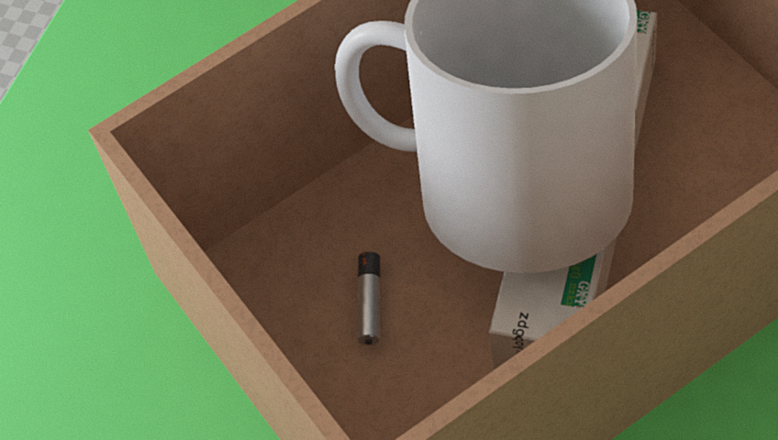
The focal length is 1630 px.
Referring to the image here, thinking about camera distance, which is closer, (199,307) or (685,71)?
(199,307)

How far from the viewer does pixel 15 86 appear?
84.8cm

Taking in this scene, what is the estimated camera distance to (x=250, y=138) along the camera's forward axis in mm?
738

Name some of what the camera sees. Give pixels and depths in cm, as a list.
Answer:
- battery (369, 298): 74.2 cm

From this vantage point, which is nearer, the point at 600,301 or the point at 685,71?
the point at 600,301

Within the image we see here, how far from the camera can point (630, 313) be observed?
2.039ft

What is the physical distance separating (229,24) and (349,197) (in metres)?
0.131

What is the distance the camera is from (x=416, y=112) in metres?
0.666

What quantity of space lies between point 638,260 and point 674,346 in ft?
0.268

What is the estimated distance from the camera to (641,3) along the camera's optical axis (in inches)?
32.56

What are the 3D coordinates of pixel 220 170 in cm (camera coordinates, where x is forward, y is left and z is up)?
(74.1, 7.6, 2.3)

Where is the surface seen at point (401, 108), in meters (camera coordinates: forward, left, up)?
(0.795, -0.006, 0.054)

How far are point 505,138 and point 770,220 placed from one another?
0.110 meters

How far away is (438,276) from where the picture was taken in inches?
29.78

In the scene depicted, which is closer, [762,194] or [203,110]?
[762,194]

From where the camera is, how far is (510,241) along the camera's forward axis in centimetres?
67.3

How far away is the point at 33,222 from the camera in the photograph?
0.802m

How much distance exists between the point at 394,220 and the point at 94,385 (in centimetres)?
15.9
